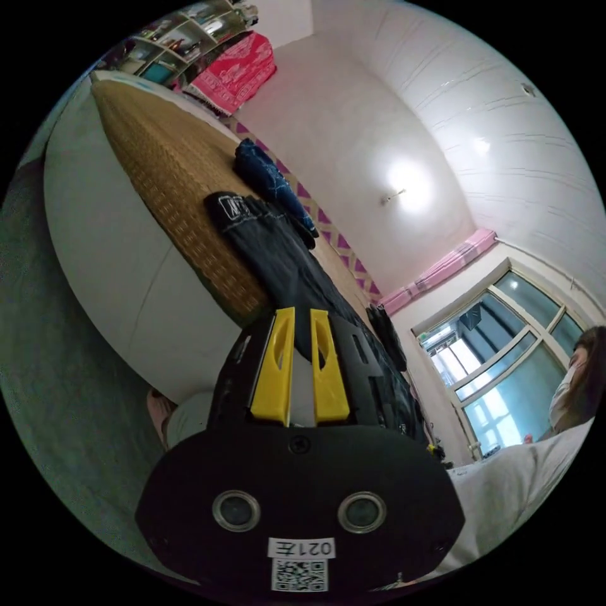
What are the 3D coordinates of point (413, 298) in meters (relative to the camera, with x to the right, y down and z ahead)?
(1.543, -0.134, 2.299)

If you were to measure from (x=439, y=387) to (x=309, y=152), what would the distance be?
2990 millimetres

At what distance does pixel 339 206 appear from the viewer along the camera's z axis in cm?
202.0

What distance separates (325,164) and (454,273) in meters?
2.301

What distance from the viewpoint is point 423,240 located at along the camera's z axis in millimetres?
2088

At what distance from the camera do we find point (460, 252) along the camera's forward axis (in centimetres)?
186.7

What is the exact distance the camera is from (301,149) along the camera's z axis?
1.642m

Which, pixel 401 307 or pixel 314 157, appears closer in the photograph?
pixel 314 157

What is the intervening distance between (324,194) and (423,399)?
8.443 ft

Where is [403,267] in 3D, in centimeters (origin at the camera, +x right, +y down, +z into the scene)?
(144.4, -59.9, 237.2)

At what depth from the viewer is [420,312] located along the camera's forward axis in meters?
2.104

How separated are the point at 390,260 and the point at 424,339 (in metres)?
1.197

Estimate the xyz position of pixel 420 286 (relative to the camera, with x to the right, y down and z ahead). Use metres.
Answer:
(1.612, -0.302, 2.209)

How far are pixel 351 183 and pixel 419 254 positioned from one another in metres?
1.377

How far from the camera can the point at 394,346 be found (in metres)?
1.007

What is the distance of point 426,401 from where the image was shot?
1352mm

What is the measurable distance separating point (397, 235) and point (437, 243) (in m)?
0.684

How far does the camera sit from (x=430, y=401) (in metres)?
1.326

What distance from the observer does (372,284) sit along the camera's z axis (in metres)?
2.597

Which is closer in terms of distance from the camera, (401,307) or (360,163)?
(360,163)
